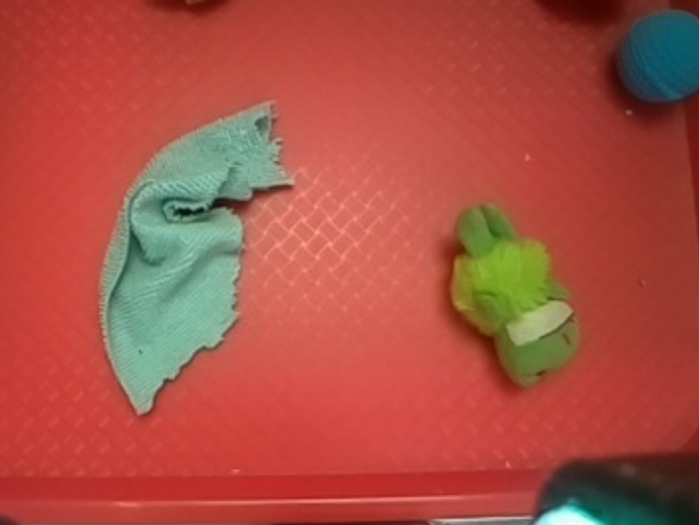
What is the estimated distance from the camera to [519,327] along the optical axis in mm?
265

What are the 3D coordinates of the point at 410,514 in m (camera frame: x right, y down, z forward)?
(0.025, 0.102, 0.261)

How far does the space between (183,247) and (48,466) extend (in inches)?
4.38

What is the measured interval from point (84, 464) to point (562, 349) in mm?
206

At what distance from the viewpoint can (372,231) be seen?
29.7 cm

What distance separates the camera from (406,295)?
29.3 centimetres

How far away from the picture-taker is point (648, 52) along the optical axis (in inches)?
11.99

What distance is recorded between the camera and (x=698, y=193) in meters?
0.314

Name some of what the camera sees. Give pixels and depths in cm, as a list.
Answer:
- pale teal cloth (179, 249): 27.1 cm
- blue ball (666, 54): 30.4 cm
- red tray (352, 438): 27.9 cm
- green animal (515, 293): 26.5 cm

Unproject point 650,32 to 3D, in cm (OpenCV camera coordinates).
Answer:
(13.5, -10.3, 30.4)

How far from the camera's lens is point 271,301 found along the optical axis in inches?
11.28

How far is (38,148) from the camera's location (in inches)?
11.37

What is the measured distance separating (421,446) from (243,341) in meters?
0.090

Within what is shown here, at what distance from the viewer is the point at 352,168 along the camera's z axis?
30.1cm

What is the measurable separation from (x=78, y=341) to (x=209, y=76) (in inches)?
5.23
